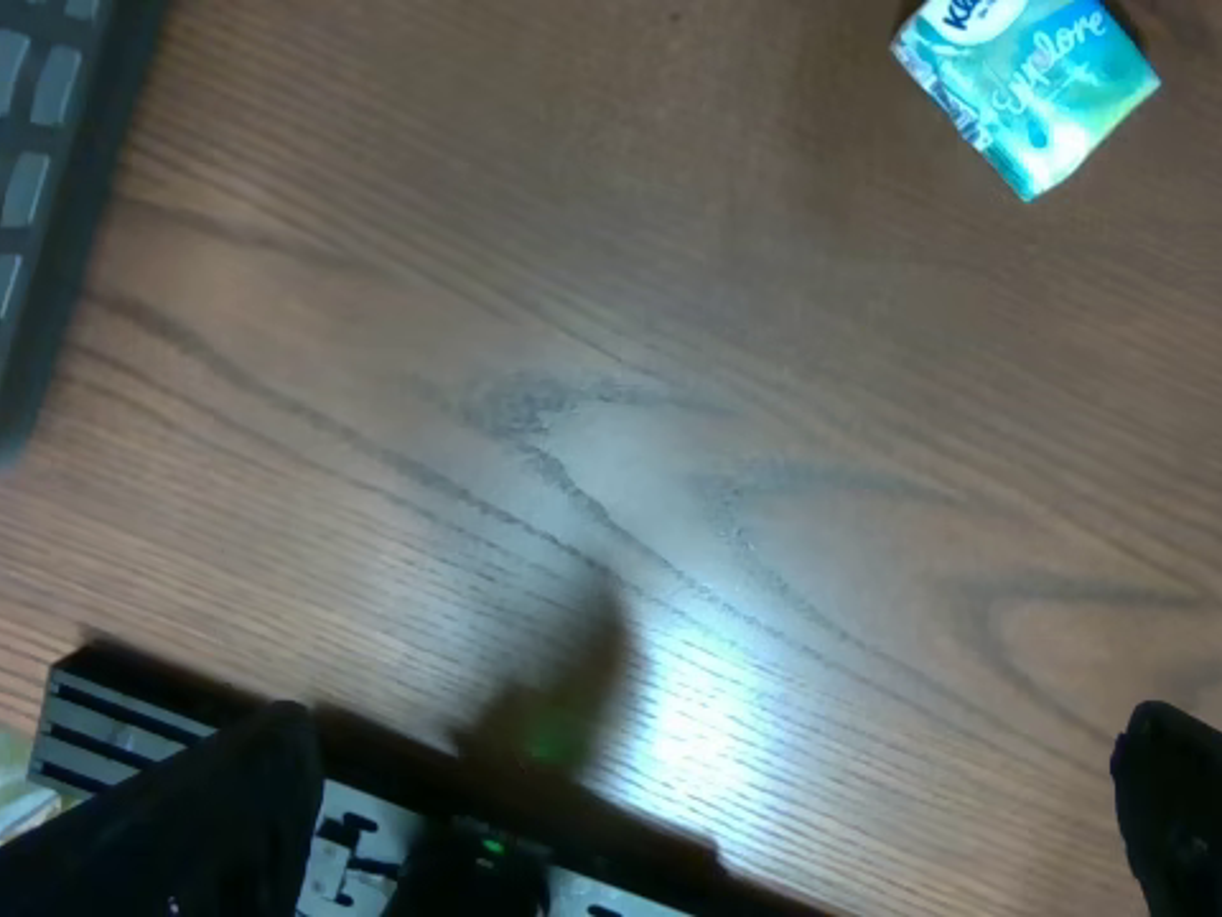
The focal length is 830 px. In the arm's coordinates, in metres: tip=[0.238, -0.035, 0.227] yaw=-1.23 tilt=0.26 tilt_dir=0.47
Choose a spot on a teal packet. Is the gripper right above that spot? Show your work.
Teal packet: at (1034, 72)
Going straight down, the gripper lands at: (724, 425)
Error right in the image ≈ 0.099 m
Error up in the image ≈ 0.125 m
Image right, in the arm's axes = (cos(yaw), sin(yaw)) = (cos(-1.23), sin(-1.23)) = (0.334, -0.942)
Image up, in the arm's axes = (-sin(yaw), cos(yaw)) = (0.942, 0.334)
Move = error right * image right + error up * image up = 0.099 * (0.334, -0.942) + 0.125 * (0.942, 0.334) = (0.151, -0.052) m
Target = tip + move = (0.238, -0.035) + (0.151, -0.052) = (0.389, -0.087) m
Length of the move = sqrt(0.151^2 + (-0.052)^2) = 0.160 m
Lined up (within 0.02 m)? 0.160 >= 0.02, so no
